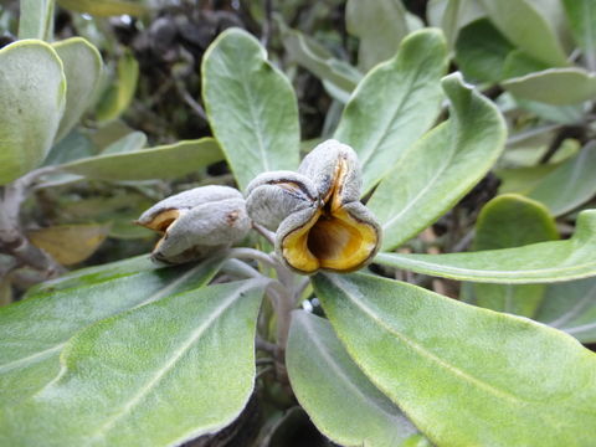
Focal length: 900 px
Distance between the seed capsule at 318,211 and the closed seed capsule at 196,222 please
(Unit: centimetres)

2.5cm

Distance between the spot at 282,162 and the green leaf at 440,165 please
(Unit: centimetres)

3.6cm

Distance between the spot at 42,66 and the spot at 492,51 please
(Unit: centimetres)

13.0cm

Guess how far the seed capsule at 318,211 is from the lens. (Unit: centimetres)

14.6cm

How far off is the green leaf at 440,165 from whoever took this picture? (Unit: centimetres)

17.8cm

